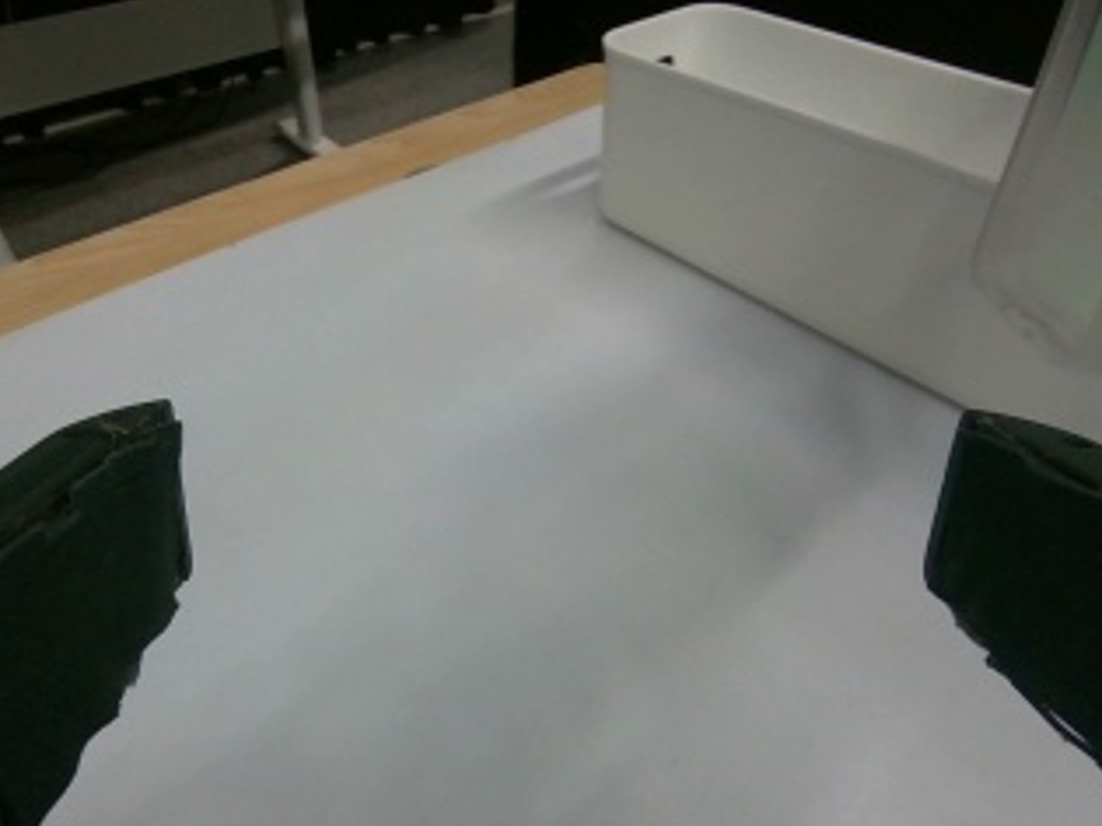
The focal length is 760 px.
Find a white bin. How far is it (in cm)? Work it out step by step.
Position in the image: (809, 148)
Edge pixels: (845, 341), (978, 75)
Size in pixels = √((978 − 845)² + (341 − 75)²) = 297 px
Real size ≈ 12.9 cm
Distance from the camera = focal length × real size ÷ size in pixels = 760 × 12.9 ÷ 297 = 33.0 cm
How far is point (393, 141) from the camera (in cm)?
53.9
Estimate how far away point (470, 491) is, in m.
0.283
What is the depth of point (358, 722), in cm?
22.0
